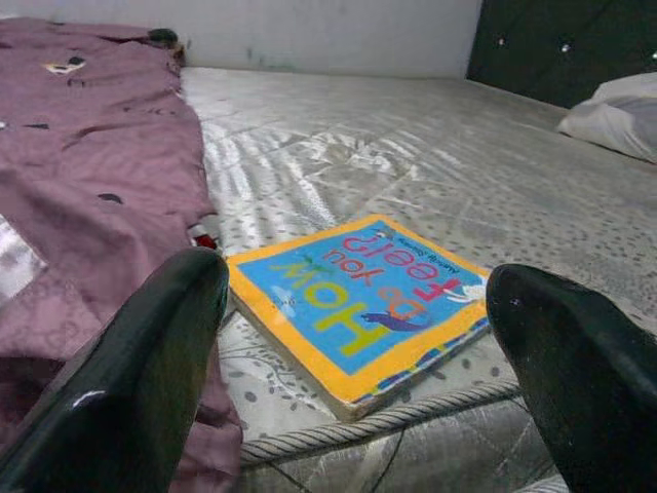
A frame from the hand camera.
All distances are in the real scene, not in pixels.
distance the point at 406,268 and the point at 82,169 -> About 0.346 meters
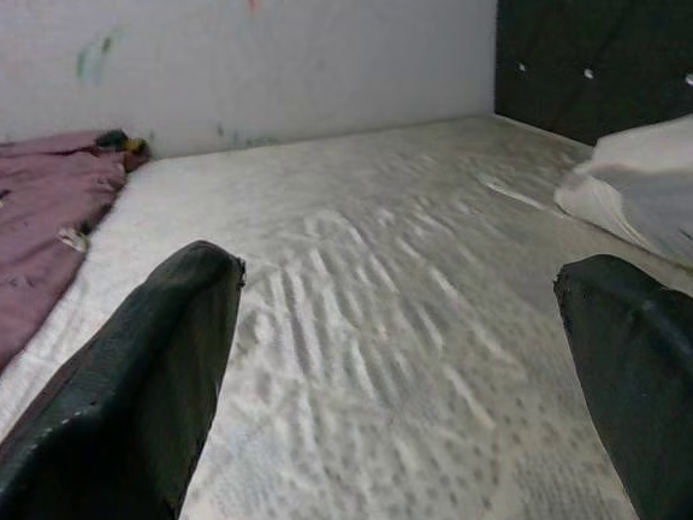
distance the point at 238,175 and the point at 614,419 -> About 1.171 meters
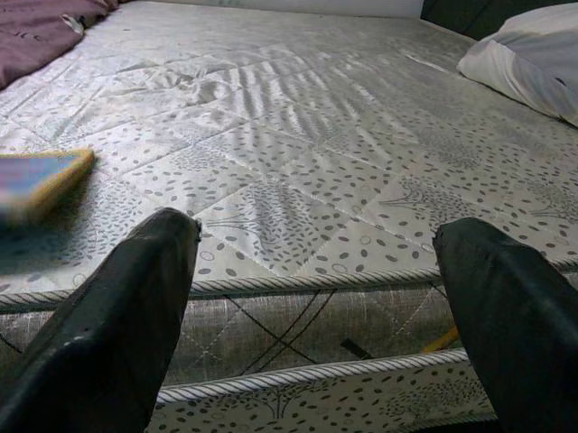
distance the point at 515,53 and the point at 148,58 -> About 0.691 meters
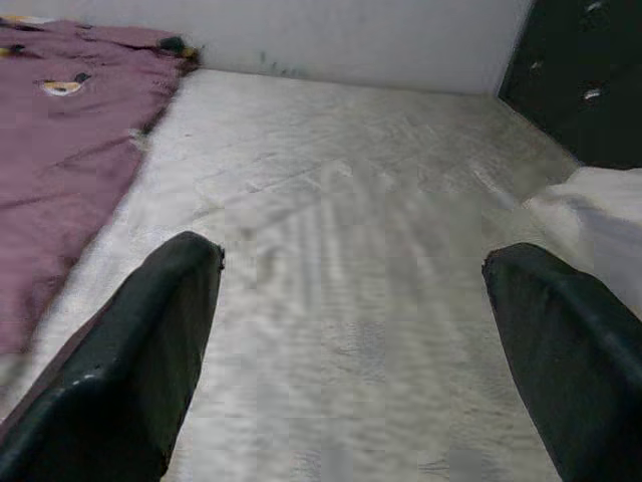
distance the point at 146,122 and the point at 161,216 -> About 0.348 meters
